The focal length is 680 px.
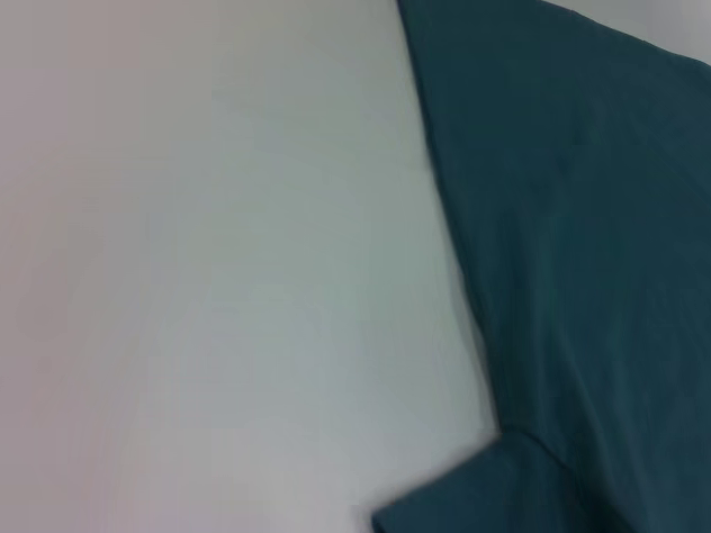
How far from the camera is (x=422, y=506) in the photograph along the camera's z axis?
0.819 feet

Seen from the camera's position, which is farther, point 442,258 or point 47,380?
point 442,258

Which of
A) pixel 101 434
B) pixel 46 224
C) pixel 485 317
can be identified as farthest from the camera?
pixel 485 317

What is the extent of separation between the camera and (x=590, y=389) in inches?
12.46

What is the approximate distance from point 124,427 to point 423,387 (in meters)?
0.12

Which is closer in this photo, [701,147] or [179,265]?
[179,265]

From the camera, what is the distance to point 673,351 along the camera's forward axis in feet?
1.20

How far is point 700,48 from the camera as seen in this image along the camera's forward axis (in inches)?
26.92

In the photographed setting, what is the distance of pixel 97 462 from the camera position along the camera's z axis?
215mm

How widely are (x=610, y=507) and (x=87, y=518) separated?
0.19 meters

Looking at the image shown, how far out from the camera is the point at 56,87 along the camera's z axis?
310 mm

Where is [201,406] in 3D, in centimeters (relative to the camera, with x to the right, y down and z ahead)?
(-5.4, 4.9, 24.1)

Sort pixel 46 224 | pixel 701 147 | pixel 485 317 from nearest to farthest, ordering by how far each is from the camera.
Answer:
1. pixel 46 224
2. pixel 485 317
3. pixel 701 147

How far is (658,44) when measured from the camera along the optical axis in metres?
0.65

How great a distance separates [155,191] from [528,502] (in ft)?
0.65

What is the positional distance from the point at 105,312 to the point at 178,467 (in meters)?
0.06

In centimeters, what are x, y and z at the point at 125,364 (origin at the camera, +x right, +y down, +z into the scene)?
(-8.0, 3.4, 24.0)

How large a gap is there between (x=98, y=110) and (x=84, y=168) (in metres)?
0.04

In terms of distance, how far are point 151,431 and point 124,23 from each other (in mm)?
229

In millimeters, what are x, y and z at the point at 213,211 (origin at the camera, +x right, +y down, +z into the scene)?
(-62, -24, 301)

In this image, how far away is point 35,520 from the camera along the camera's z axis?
0.651 feet

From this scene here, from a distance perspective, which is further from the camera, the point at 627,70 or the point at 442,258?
the point at 627,70

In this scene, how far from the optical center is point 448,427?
27.9cm
